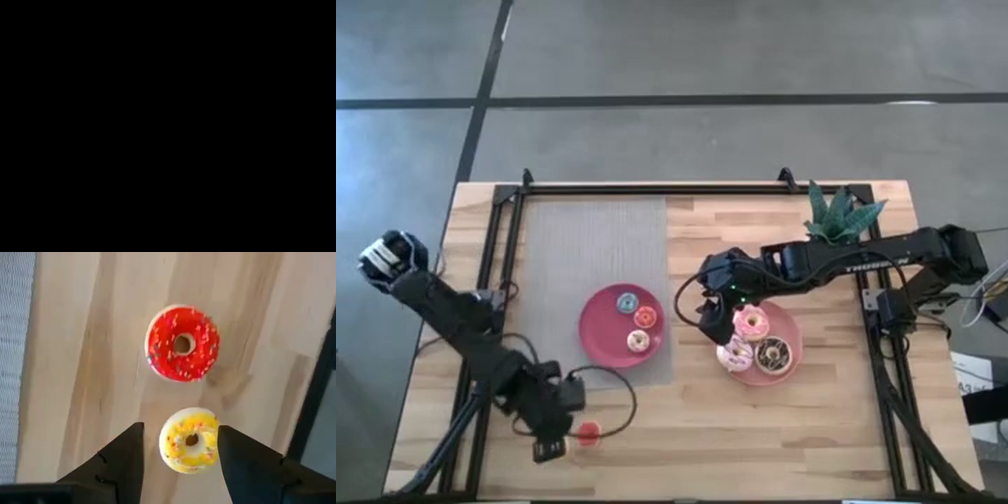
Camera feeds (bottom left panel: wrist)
Prompt: So how far away from us is the red sprinkled donut near (183, 343) in this picture?
Response: 161 millimetres.

Prompt: How much left-right adjustment before the fingers are lined up with the yellow sprinkled donut near (188, 440)?
Response: 9 millimetres right.

Prompt: In the image, to point at the red sprinkled donut near (183, 343), up or down for the end effector?
Response: Up.

Prompt: If we only count the gripper's forward direction, how far is the yellow sprinkled donut near (188, 440) from the fingertips?
Response: 64 millimetres.

